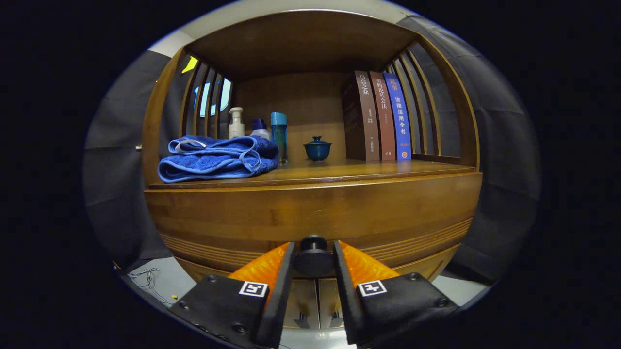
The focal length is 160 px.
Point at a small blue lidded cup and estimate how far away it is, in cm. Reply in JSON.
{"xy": [317, 149], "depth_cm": 38.2}
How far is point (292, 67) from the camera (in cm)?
39.0
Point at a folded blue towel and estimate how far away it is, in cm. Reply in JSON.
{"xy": [218, 157], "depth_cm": 17.9}
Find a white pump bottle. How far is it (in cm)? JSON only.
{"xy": [236, 123], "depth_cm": 35.2}
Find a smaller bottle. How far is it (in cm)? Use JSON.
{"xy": [260, 130], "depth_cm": 37.5}
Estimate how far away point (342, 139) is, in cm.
49.0
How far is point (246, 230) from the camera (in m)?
0.144
